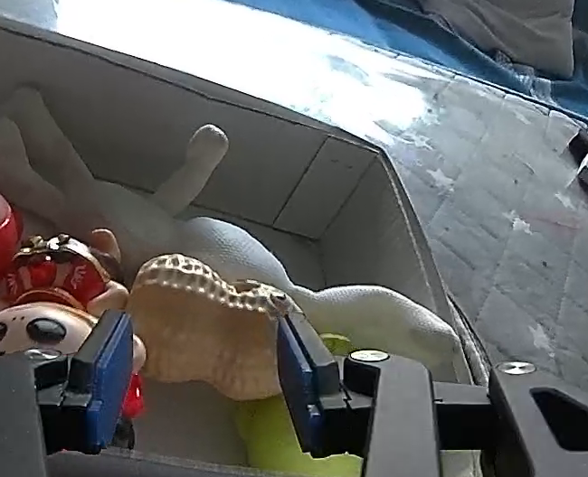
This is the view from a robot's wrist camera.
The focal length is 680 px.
### What's the as-the-crow-flies distance from point (435, 12) to point (408, 39) in millimetres?
Around 283mm.

### Tell me the distance from the camera to point (237, 456). I need it in millimetres.
Around 248mm.

### What is the true 3D distance from point (432, 329) to point (52, 216) in millimetres?
Around 164mm.

### Guess how far point (432, 329) is from the lens. I need it in millimetres.
Around 255mm.

### please estimate depth for point (52, 216)
I need it in millimetres.
Around 275mm.

### In this photo, does point (259, 443) lie less than 100mm from the point the shot was taken from?
No.

### How far off is point (408, 39) from whoever took this picture in millimetres?
Around 1642mm.

